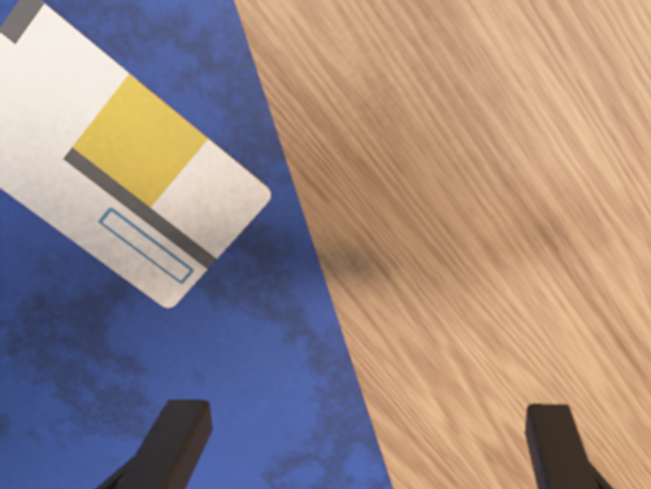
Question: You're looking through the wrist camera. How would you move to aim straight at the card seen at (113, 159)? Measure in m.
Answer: left: 0.080m / up: 0.040m

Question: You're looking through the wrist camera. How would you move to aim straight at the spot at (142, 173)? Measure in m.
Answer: left: 0.072m / up: 0.036m

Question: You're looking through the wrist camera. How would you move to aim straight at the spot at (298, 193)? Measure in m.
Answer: left: 0.026m / up: 0.029m

